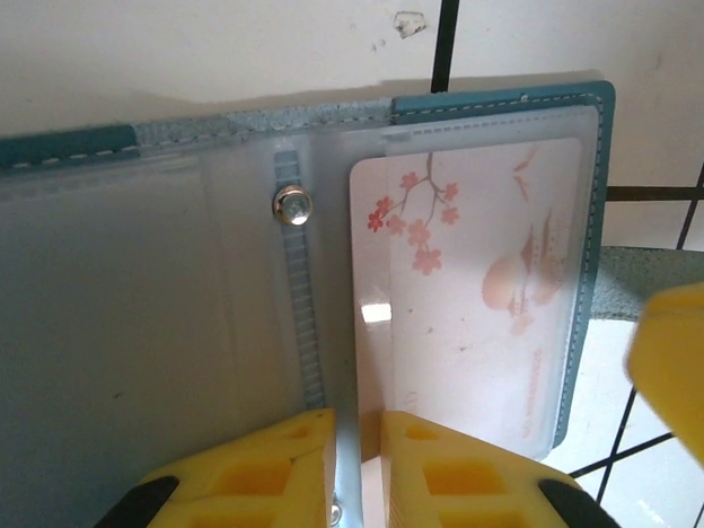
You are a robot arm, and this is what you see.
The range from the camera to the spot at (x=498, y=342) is 10.3 centimeters.
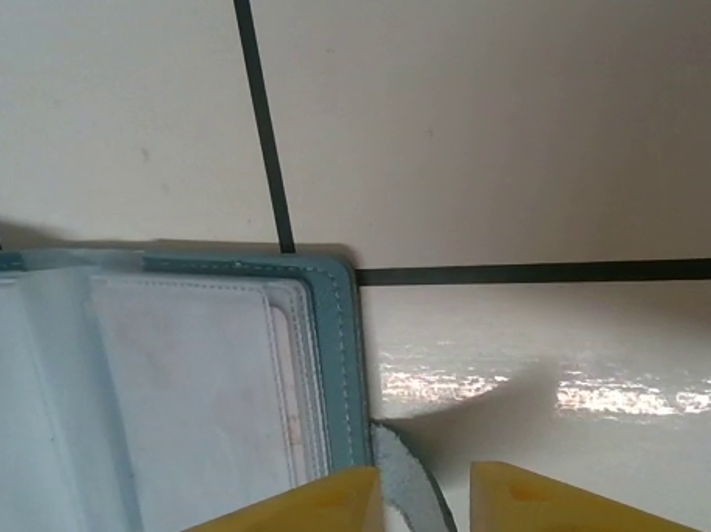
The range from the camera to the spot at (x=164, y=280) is 15.3 centimeters.
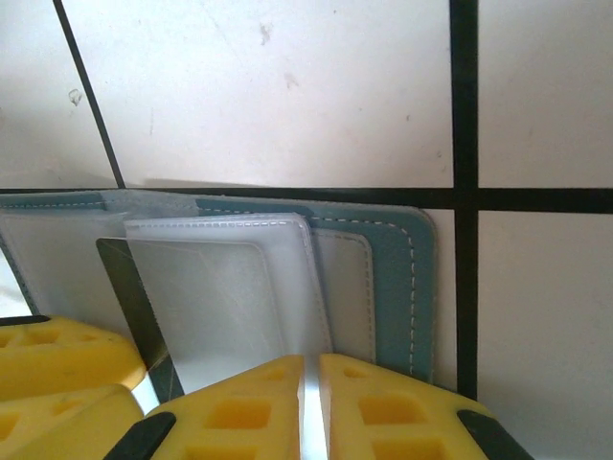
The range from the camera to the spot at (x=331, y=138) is 7.3 centimeters.
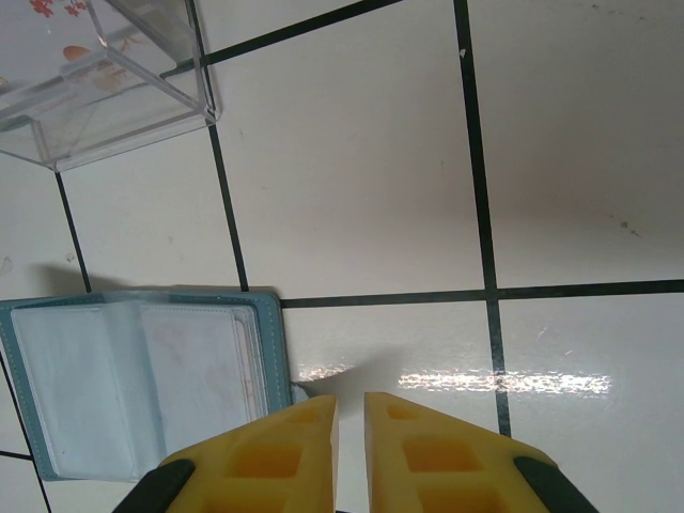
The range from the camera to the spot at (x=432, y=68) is 13.4 centimeters.
